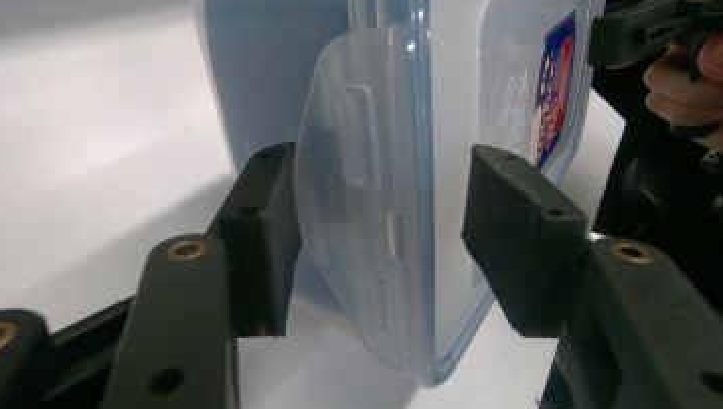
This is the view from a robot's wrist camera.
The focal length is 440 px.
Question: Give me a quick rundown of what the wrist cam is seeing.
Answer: Two black gripper fingers are on either side of a clear plastic container with a colored label, over a white surface. At the right edge, a hand is next to some black hardware, with dark material below it.

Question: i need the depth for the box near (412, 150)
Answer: 0.098 meters.

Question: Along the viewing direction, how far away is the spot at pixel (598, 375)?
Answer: 0.072 meters.

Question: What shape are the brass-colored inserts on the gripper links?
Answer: Round, like small rings

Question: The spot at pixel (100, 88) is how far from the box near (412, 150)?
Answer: 0.142 meters.

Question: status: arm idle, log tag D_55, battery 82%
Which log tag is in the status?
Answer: The log tag is D_55.

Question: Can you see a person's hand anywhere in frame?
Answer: Yes, part of a hand is visible at the upper right.

